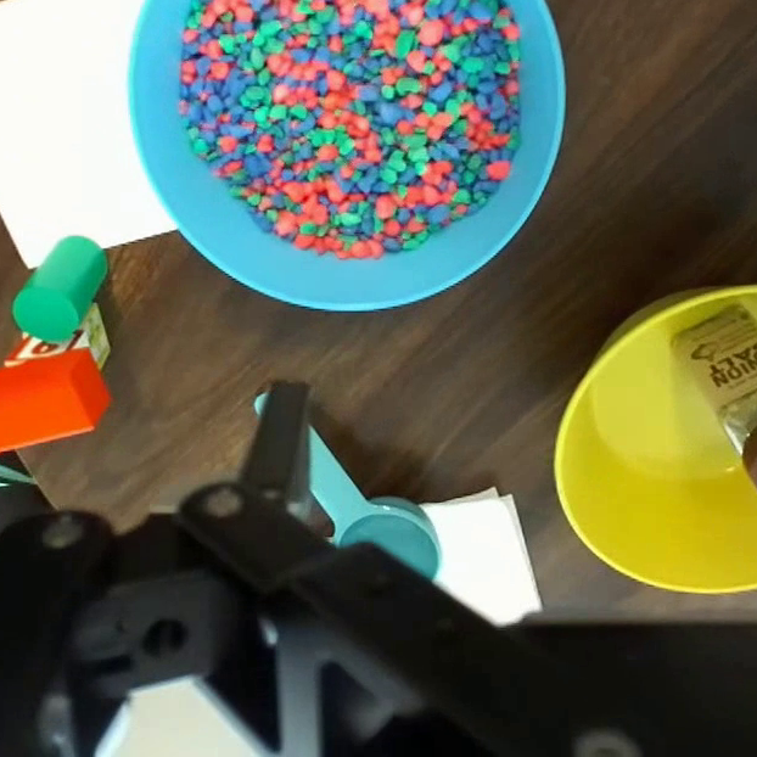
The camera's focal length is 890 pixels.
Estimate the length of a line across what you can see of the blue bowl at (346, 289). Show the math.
Actual size ≈ 17.6 cm
Opposite edges: (128, 96), (564, 96)
Size in pixels = 564 - 128 = 436 px
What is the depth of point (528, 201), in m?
0.376
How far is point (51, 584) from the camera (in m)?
0.098
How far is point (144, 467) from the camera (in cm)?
51.1
